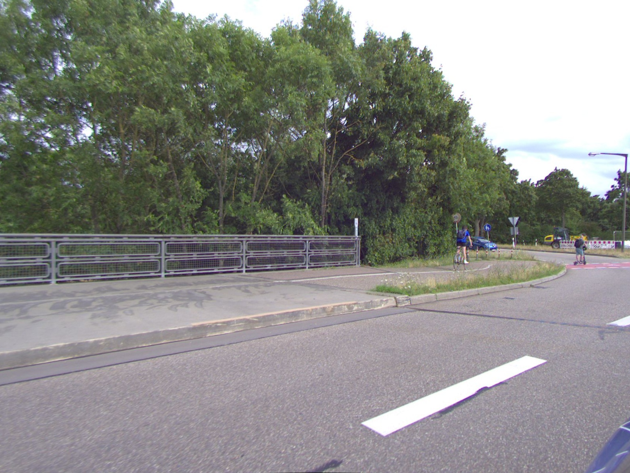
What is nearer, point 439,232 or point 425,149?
point 425,149

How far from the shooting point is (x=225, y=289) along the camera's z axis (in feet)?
26.4

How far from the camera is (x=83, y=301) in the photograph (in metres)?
6.55

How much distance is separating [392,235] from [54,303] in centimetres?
1223

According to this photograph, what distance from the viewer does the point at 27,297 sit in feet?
21.8

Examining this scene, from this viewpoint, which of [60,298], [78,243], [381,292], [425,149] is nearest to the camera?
[60,298]

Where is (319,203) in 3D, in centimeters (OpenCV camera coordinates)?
(18, -114, 1426)

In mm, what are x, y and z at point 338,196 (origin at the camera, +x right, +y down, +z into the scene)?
(856, -1385, 13848)

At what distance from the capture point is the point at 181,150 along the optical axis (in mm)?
15818

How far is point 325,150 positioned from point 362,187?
2118 mm

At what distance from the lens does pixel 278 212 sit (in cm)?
1510

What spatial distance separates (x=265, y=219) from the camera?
471 inches

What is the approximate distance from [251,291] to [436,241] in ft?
48.3

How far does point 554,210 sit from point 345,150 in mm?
64579

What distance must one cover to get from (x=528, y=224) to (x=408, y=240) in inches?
2245

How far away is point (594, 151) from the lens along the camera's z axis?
30.8 meters

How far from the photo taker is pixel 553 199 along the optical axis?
2330 inches

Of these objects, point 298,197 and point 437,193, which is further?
point 437,193

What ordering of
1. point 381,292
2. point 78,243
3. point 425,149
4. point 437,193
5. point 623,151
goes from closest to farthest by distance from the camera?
point 381,292, point 78,243, point 425,149, point 437,193, point 623,151

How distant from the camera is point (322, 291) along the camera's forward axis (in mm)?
8061

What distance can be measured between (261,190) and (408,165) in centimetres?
569

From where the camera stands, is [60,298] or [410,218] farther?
[410,218]

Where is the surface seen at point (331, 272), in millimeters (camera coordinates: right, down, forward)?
(465, 993, 11140)
